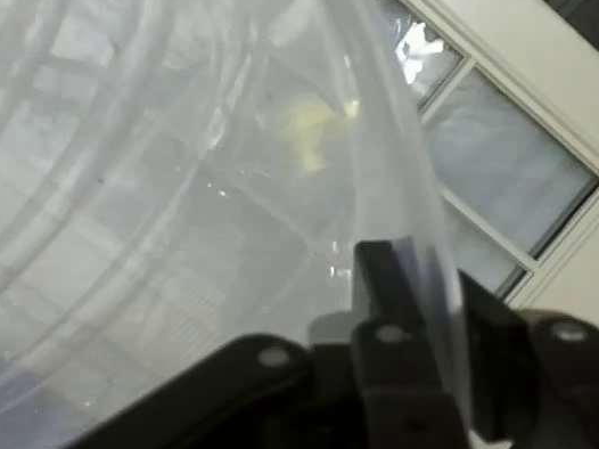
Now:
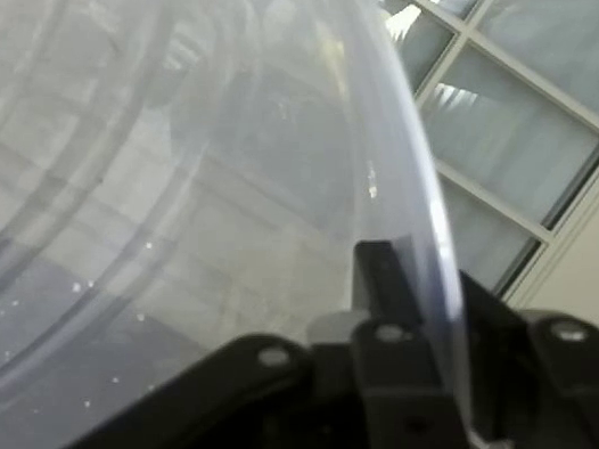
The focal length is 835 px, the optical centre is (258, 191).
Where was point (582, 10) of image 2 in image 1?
[505, 147]
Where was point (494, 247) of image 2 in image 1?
hidden
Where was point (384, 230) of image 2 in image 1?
moved
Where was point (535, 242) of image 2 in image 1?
hidden
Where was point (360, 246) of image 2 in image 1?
on the gripper
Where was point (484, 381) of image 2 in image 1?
on the gripper
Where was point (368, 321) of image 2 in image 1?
on the gripper
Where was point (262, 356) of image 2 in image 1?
on the gripper
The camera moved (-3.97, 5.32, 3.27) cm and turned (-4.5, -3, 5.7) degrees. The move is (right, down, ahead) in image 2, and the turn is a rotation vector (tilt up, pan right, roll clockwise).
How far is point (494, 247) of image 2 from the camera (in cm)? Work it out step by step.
Same point in image 1: hidden, so can't triangulate
Depth by eye ≈ 133.6 cm
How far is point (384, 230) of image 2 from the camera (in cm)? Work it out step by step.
Same point in image 1: it moved, so can't triangulate
Depth by eye ≈ 18.3 cm
